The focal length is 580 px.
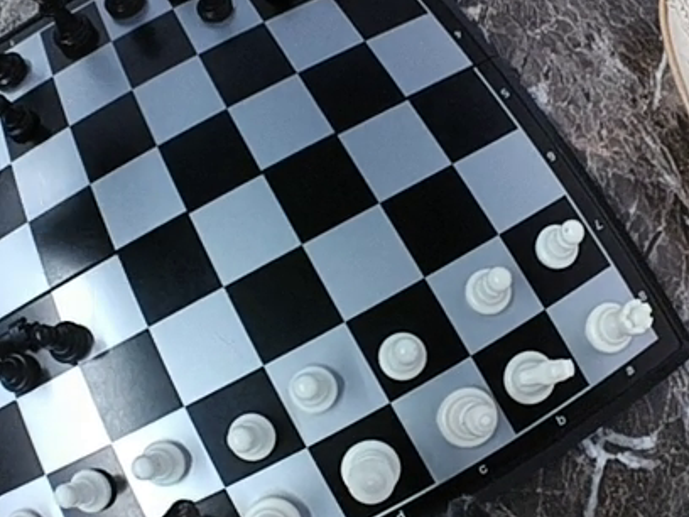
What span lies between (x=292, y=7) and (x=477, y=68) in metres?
0.083

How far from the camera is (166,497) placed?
0.183 meters

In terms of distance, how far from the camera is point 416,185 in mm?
209

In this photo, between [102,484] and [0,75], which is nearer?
[102,484]

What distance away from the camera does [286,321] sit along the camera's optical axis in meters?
0.198

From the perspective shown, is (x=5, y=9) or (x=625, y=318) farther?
(x=5, y=9)

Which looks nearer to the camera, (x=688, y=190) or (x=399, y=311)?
(x=399, y=311)

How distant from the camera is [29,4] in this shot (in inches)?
10.45

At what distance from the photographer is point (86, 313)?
20.1 centimetres

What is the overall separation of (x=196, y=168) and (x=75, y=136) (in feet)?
0.194

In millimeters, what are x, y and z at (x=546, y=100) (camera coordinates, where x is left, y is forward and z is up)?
(-88, 235, 68)

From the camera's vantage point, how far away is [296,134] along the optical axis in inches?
8.52

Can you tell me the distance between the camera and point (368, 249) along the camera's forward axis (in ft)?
0.668

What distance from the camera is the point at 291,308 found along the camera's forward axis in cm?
19.9

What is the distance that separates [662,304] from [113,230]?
0.688 feet

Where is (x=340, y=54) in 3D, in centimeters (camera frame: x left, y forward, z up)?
(0.1, 22.6, 8.3)

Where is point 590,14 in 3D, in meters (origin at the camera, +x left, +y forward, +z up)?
(-0.120, 0.247, 0.117)

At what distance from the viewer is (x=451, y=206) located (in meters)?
0.207

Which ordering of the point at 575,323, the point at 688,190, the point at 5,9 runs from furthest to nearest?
the point at 5,9
the point at 688,190
the point at 575,323

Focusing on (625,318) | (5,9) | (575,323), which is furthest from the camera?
(5,9)

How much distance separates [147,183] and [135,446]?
99 millimetres

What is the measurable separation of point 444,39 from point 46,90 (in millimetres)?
176

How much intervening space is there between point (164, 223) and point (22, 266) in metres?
0.064
